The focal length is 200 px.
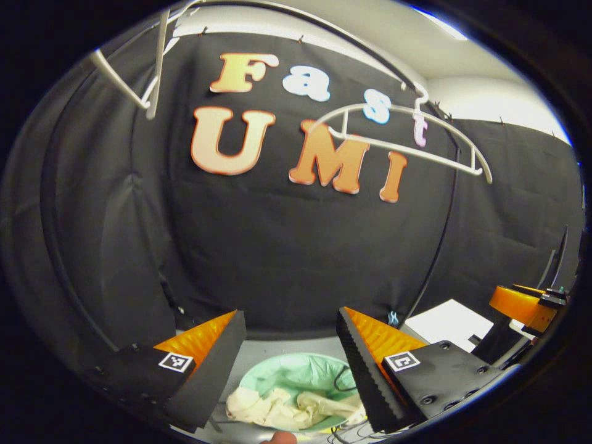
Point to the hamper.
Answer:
(297, 385)

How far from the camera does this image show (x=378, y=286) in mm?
1066

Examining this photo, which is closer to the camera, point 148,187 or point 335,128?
point 148,187

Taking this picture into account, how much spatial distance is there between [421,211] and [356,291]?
65.1cm

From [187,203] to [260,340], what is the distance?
3.296 feet

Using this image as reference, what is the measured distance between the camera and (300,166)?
2.543ft

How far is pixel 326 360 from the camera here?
25.38 inches

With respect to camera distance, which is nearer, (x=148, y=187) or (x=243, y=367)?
(x=148, y=187)

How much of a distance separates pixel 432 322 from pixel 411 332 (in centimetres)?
14.3

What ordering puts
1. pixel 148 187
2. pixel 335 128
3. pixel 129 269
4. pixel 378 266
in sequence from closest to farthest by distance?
pixel 129 269 → pixel 148 187 → pixel 335 128 → pixel 378 266

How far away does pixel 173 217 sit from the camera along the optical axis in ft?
2.370

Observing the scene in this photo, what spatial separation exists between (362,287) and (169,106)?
1420 millimetres

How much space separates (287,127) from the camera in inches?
28.53

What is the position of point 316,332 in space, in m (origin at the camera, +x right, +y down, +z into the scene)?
(0.137, 0.798, 1.075)

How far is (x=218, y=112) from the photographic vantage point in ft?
2.063

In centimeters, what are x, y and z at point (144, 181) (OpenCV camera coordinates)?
(-61.7, -19.1, 61.6)

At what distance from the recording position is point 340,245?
91.1 centimetres

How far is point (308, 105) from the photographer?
0.723 metres

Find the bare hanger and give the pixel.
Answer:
(407, 150)

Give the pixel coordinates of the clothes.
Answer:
(291, 410)
